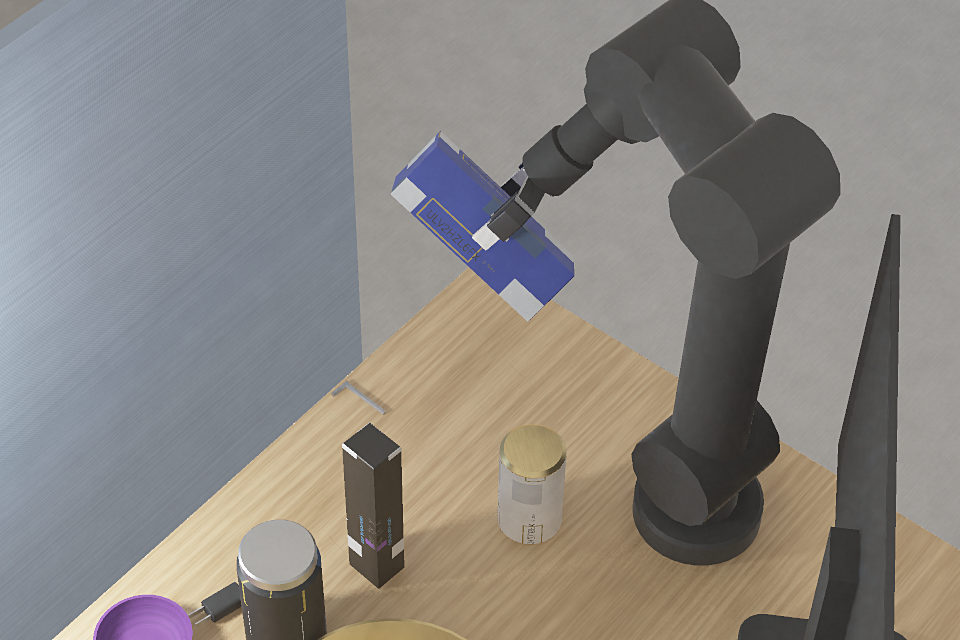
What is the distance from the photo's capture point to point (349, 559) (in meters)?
2.120

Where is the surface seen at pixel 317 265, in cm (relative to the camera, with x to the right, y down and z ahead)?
(-19.6, -6.6, 253.9)

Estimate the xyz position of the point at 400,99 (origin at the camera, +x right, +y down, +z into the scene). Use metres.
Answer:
(-0.133, -0.368, 3.526)

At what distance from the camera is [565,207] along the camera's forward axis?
3.368 meters

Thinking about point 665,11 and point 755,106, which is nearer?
point 665,11

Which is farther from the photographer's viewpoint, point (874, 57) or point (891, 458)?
point (874, 57)

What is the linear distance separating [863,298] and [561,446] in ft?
4.231

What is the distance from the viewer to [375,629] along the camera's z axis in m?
2.034

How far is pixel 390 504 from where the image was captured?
79.66 inches

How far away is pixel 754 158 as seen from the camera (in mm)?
1766

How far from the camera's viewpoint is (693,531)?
2.117m

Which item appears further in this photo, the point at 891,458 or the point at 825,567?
the point at 825,567

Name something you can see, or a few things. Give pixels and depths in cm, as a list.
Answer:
- box (465, 210): 211.0 cm

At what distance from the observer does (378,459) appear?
1.963m

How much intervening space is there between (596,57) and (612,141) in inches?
3.97

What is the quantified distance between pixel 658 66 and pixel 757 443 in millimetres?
391

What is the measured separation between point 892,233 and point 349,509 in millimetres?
587

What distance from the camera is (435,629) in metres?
2.029
